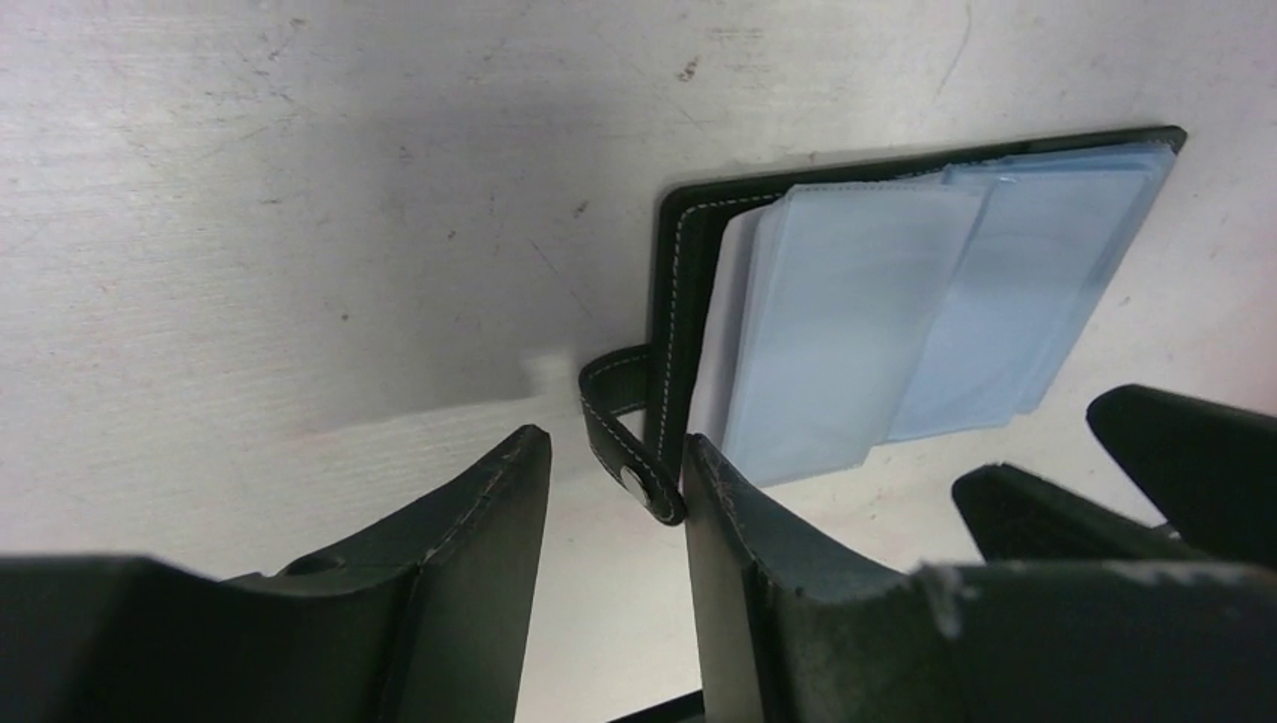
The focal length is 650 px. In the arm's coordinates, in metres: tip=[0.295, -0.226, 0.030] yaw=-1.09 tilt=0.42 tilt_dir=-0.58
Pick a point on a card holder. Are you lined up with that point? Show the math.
Card holder: pixel (640, 377)
Where the gripper would land: (612, 443)
Gap right in the picture: about 0.014 m
Gap up in the picture: about 0.001 m
Picture right, in the arm's axes = (cos(yaw), sin(yaw)) = (cos(-1.09), sin(-1.09)) = (0.462, -0.887)
Picture up, in the arm's axes = (-sin(yaw), cos(yaw)) = (0.887, 0.462)
Move = gap right * picture right + gap up * picture up = 0.014 * (0.462, -0.887) + 0.001 * (0.887, 0.462) = (0.007, -0.012) m
Goal = tip + move = (0.295, -0.226) + (0.007, -0.012) = (0.302, -0.238) m
Distance to move = sqrt(0.007^2 + (-0.012)^2) = 0.014 m
Lined up (within 0.02 m)? 0.014 < 0.02, so yes
